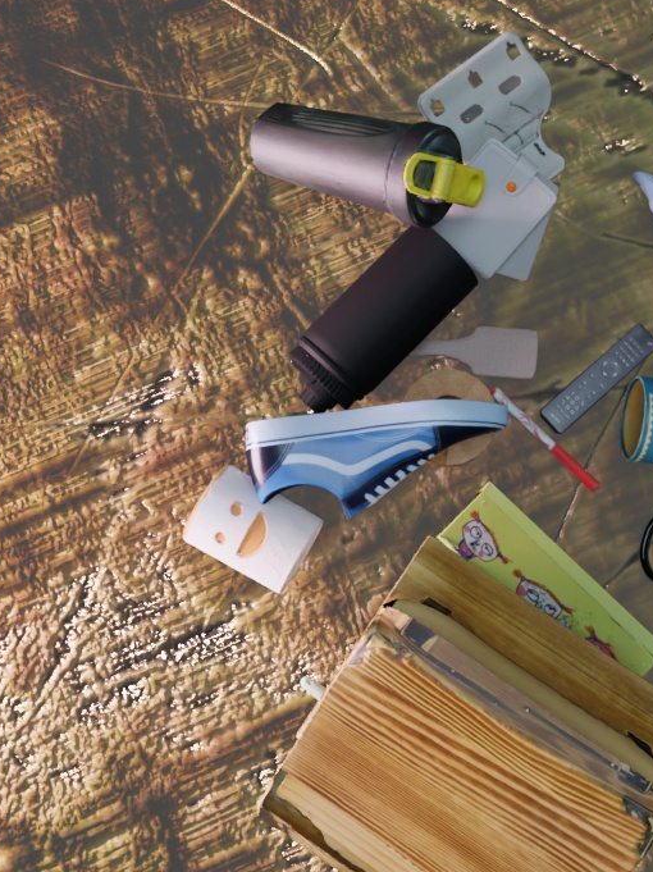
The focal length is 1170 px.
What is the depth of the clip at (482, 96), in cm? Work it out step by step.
Edges: (465, 60), (553, 179)
Real span parallel to the image plane ≈ 14.8 cm
Span in pixels = sqrt((553 - 465)^2 + (179 - 60)^2) = 148 px
Distance = focal length * real span / span in pixels = 1170 * 14.8 / 148 = 117.0 cm
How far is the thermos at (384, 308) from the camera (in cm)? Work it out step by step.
Edges: (452, 246), (302, 399)
Real span parallel to the image plane ≈ 20.4 cm
Span in pixels = sqrt((452 - 302)^2 + (399 - 246)^2) = 214 px
Distance = focal length * real span / span in pixels = 1170 * 20.4 / 214 = 111.5 cm
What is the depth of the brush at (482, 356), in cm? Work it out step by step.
Edges: (413, 350), (537, 359)
Real span parallel to the image plane ≈ 12.3 cm
Span in pixels = sqrt((537 - 413)^2 + (359 - 350)^2) = 124 px
Distance = focal length * real span / span in pixels = 1170 * 12.3 / 124 = 116.1 cm
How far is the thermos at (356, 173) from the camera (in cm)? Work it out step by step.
Edges: (253, 122), (458, 163)
Real span parallel to the image plane ≈ 19.6 cm
Span in pixels = sqrt((458 - 253)^2 + (163 - 122)^2) = 209 px
Distance = focal length * real span / span in pixels = 1170 * 19.6 / 209 = 109.7 cm
